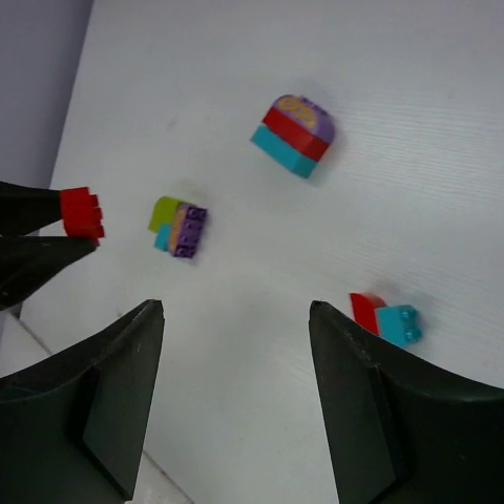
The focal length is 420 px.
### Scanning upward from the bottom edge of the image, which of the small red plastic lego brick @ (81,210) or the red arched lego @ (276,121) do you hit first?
The small red plastic lego brick

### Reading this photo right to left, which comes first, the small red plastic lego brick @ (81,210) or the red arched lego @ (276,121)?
The red arched lego

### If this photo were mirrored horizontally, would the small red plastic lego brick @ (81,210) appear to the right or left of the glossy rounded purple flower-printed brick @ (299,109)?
Right

